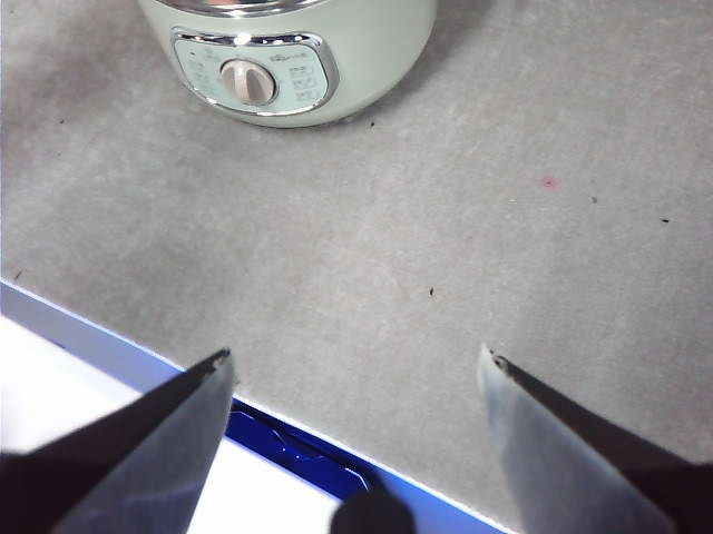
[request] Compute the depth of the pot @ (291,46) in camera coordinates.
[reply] 34.1 centimetres
